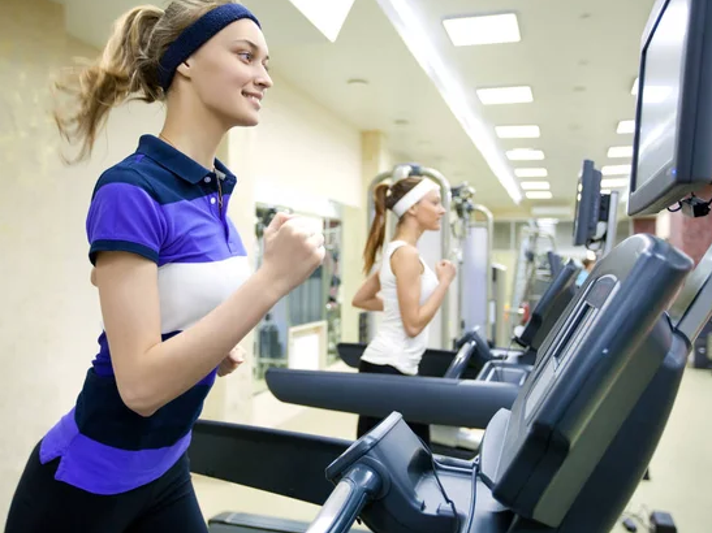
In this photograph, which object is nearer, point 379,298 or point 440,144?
point 379,298

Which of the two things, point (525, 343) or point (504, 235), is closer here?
point (525, 343)

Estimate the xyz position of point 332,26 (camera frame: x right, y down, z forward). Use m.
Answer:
(-0.14, -1.41, 3.58)

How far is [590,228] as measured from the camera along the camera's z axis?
2.24 meters

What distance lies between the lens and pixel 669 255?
0.46 m

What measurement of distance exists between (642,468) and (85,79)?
103 cm

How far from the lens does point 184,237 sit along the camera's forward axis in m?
0.91

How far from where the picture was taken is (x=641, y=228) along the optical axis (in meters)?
15.9

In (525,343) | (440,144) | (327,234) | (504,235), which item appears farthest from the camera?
(504,235)

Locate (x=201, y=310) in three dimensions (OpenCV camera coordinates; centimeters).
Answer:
(-24, 7, 94)

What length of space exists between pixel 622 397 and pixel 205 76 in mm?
811

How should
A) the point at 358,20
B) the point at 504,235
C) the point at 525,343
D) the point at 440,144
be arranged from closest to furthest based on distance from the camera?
the point at 525,343
the point at 358,20
the point at 440,144
the point at 504,235

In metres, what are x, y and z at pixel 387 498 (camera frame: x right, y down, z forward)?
(0.04, 0.28, 0.73)

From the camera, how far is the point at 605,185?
12782 mm

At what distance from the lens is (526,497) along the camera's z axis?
1.69 ft

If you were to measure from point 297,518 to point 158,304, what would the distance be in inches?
95.4

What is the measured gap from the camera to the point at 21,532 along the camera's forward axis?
94cm

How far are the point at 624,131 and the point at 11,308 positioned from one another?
298 inches

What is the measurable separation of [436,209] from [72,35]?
2.21 meters

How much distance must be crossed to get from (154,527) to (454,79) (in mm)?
5505

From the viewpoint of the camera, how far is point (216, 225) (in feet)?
3.32

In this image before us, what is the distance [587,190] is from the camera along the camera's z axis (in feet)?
7.27

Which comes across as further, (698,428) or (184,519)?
(698,428)
